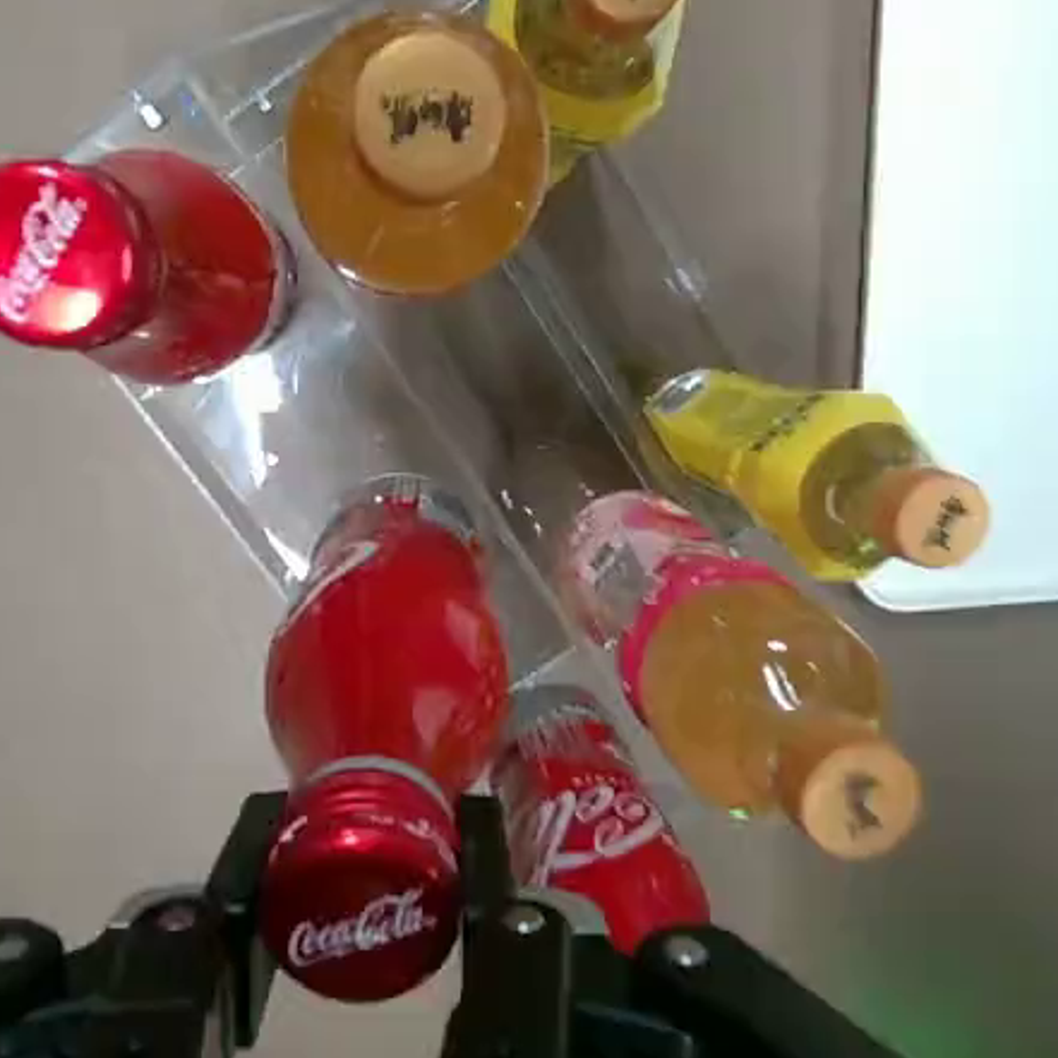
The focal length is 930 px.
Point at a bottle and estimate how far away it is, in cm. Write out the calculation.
Pixel: (831, 469)
Edge pixels: (768, 529), (875, 397)
Apparent size = sqrt((875 - 768)**2 + (529 - 397)**2) = 170 px
Actual size ~ 5.8 cm
Distance from the camera = focal length * actual size / apparent size = 930 * 5.8 / 170 = 31.7 cm
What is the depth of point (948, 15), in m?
0.44
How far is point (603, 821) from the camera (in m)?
0.26
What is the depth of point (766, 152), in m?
0.46
